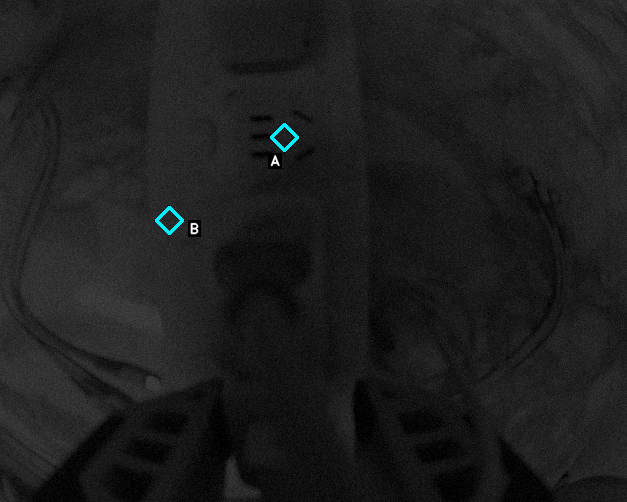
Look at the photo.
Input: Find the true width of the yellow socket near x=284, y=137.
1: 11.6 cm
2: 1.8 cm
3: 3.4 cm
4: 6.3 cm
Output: 3
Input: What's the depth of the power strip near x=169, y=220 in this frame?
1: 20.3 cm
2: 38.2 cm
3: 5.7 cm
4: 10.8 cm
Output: 4
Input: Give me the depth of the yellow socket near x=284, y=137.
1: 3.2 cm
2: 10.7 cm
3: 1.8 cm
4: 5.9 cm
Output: 2
